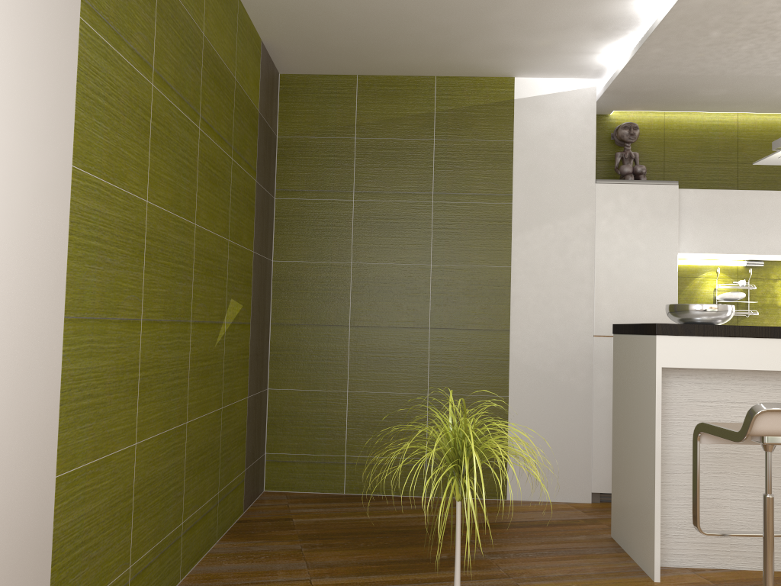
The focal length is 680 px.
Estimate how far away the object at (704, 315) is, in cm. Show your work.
Edges: (666, 313), (734, 314)
Real span ≈ 33.7 cm
Apparent span = √((734 − 666)² + (314 − 313)²) = 68 px
Distance = focal length × real span ÷ apparent span = 680 × 33.7 ÷ 68 = 337.0 cm
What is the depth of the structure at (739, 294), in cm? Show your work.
Edges: (714, 288), (755, 288)
Real span ≈ 29.0 cm
Apparent span = 755 − 714 = 41 px
Distance = focal length × real span ÷ apparent span = 680 × 29.0 ÷ 41 = 481.0 cm
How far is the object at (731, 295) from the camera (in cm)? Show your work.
Edges: (716, 295), (746, 295)
Real span ≈ 20.4 cm
Apparent span = 746 − 716 = 30 px
Distance = focal length × real span ÷ apparent span = 680 × 20.4 ÷ 30 = 462.4 cm
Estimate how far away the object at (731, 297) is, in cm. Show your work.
Edges: (716, 297), (746, 295)
Real span ≈ 20.7 cm
Apparent span = √((746 − 716)² + (297 − 295)²) = 30 px
Distance = focal length × real span ÷ apparent span = 680 × 20.7 ÷ 30 = 469.2 cm
